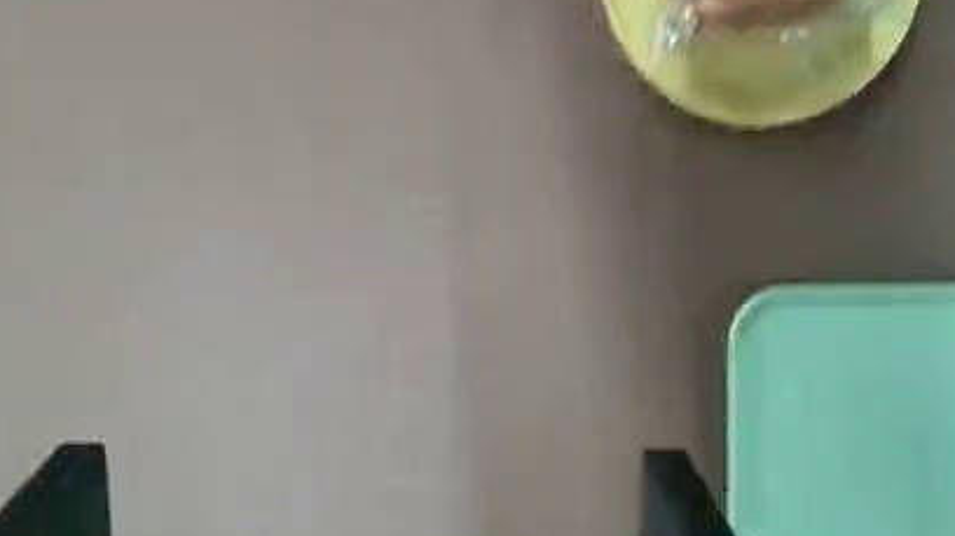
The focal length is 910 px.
> Give the along-axis distance from the fingertip plane to the yellow plate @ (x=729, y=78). Measure in millimeters.
398 millimetres
> Tell me whether the yellow plate is left or right of the end effector.
right
> you need to point at the yellow plate - up or down in your camera picture?
up
